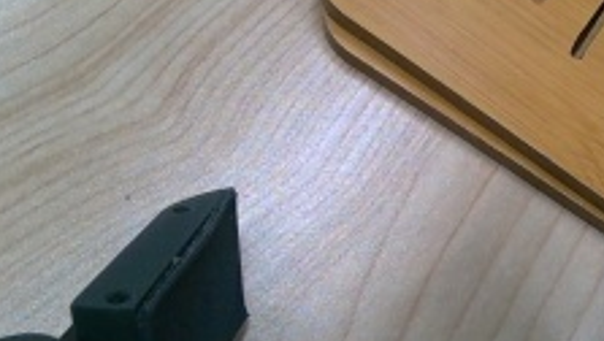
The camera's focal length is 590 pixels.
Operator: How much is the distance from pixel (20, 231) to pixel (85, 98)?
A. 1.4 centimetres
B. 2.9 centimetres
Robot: B
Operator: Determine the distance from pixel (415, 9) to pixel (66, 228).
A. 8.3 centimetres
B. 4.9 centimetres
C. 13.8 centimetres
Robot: A
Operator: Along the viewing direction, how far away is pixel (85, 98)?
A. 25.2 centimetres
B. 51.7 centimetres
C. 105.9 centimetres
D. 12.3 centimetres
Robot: D
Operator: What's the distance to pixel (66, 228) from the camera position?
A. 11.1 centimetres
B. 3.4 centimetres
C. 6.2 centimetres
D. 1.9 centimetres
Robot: A
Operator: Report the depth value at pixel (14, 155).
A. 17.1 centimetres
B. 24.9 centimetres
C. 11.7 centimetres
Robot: C
